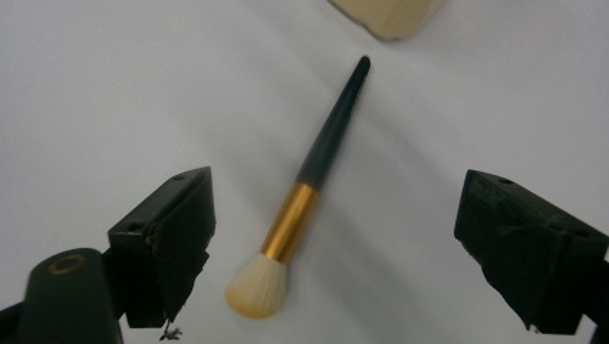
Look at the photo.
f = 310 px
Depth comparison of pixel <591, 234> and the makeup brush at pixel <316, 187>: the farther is the makeup brush at pixel <316, 187>.
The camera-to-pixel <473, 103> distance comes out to 22 cm.
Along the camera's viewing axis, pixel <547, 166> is 21 cm out.
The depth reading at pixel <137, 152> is 20 cm.
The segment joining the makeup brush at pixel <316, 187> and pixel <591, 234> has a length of 13 cm.
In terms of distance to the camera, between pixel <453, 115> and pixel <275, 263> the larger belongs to pixel <453, 115>.
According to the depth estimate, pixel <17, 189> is 19 cm from the camera.
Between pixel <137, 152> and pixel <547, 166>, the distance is 27 cm.
